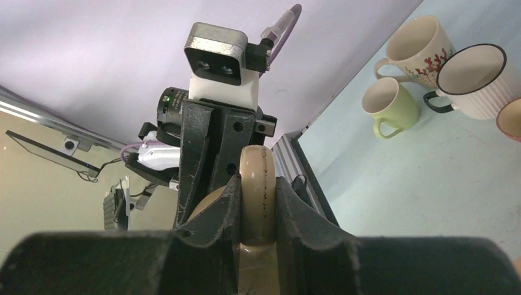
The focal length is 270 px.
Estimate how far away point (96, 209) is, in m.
0.861
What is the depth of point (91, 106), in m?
0.754
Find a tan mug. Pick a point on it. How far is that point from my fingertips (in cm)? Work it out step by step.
Where the fingertips would meet: at (259, 177), depth ≈ 14.9 cm
Tan mug: at (420, 48), depth ≈ 48.1 cm
Forward = object depth − fingertip depth = 48.1 − 14.9 = 33.2 cm
Right of the fingertips ≈ 29.1 cm
Down from the fingertips ≈ -19.8 cm
Total distance = √(forward² + right² + down²) = √(33.2² + 29.1² + (-19.8)²) = 48.4 cm
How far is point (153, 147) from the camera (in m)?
0.437
